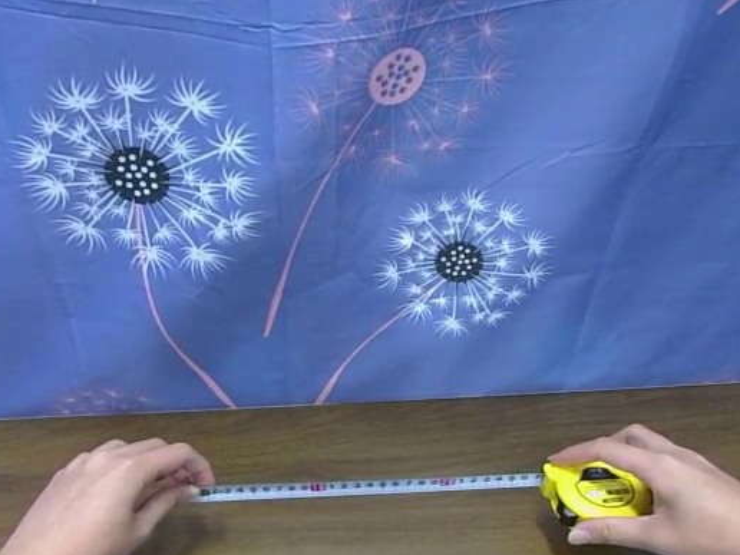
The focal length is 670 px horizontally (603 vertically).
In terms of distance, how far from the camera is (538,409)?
682mm

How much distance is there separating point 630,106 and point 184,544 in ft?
1.683

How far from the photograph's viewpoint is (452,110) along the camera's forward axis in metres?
0.517

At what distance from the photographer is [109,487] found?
1.349ft

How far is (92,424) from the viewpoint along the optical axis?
0.675 metres

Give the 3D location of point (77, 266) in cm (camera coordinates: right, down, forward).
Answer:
(-25.1, -1.0, 56.5)

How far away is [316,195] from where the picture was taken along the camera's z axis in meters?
0.531

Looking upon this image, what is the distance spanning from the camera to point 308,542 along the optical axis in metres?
0.529

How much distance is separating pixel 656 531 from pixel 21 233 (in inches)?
20.98

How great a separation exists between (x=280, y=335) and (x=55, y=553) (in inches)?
11.88

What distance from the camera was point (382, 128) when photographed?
511 millimetres

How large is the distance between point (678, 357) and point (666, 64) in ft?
1.081

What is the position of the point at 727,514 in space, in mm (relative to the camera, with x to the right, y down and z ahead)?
(215, 158, 393)

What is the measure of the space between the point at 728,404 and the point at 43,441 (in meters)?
0.701

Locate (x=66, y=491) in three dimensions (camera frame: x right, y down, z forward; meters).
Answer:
(-0.200, 0.154, 0.410)

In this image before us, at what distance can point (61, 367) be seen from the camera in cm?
62.7

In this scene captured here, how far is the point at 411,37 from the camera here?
471mm
